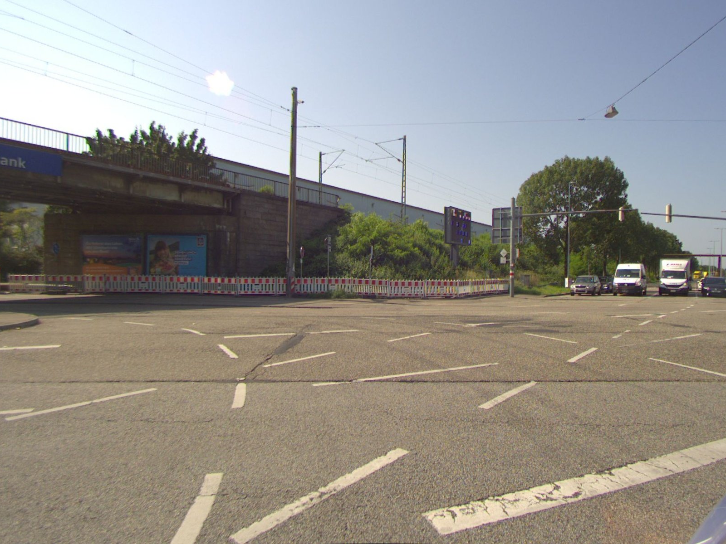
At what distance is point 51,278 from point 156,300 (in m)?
9.27

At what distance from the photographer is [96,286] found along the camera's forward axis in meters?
26.5

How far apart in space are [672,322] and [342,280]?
1766 centimetres

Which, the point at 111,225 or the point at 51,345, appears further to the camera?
the point at 111,225

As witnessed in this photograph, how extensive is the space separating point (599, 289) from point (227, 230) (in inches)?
1105

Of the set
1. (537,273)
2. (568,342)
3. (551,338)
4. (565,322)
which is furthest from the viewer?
(537,273)

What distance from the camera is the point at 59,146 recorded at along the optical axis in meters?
20.5

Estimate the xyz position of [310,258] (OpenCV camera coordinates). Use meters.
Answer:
(-3.42, -0.86, 29.88)

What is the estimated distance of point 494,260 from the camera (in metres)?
42.9

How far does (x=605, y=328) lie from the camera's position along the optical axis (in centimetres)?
1009

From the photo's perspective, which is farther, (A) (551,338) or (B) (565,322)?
(B) (565,322)

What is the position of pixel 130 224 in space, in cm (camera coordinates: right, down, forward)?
(-1403, -279, 2785)

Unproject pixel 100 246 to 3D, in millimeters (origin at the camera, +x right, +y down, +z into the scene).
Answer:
(-15790, -1500, 27818)

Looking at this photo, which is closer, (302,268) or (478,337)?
(478,337)

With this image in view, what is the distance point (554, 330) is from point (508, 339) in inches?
69.7

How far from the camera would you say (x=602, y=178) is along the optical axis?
42.8m

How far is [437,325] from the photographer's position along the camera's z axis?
36.3ft

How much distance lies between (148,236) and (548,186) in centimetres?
3541

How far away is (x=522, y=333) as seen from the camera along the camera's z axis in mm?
9505

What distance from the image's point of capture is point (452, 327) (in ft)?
34.4

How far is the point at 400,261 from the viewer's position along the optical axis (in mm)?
30109

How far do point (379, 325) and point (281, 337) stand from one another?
2871 millimetres

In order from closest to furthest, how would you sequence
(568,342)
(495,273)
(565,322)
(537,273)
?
(568,342) < (565,322) < (495,273) < (537,273)
